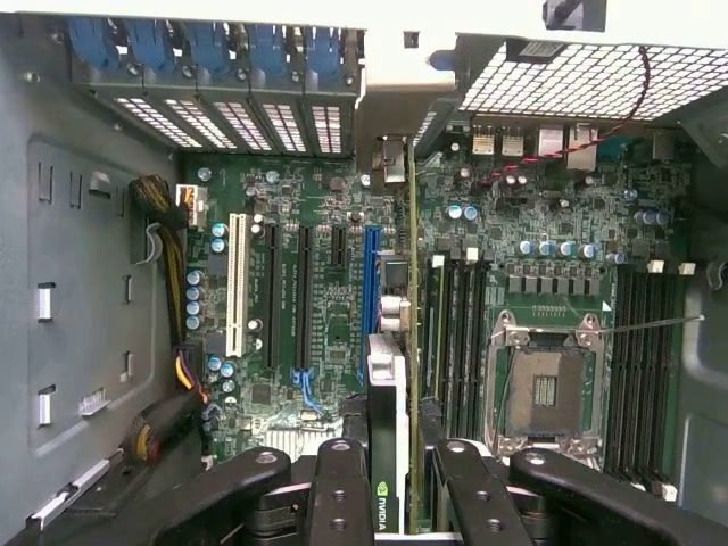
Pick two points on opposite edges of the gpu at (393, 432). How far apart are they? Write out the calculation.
True size ≈ 1.1 cm
Edge pixels: (368, 434), (408, 432)
Size in pixels = √((408 - 368)² + (434 - 432)²) = 40 px
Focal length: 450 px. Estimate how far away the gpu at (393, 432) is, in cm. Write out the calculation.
Distance from the camera = focal length × true size / size in pixels = 450 × 1.1 / 40 = 12.4 cm
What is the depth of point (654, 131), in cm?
25.7
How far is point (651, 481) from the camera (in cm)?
27.9
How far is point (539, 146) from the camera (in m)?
0.254
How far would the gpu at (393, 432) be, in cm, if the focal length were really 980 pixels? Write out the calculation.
Distance from the camera = focal length × true size / size in pixels = 980 × 1.1 / 40 = 26.9 cm
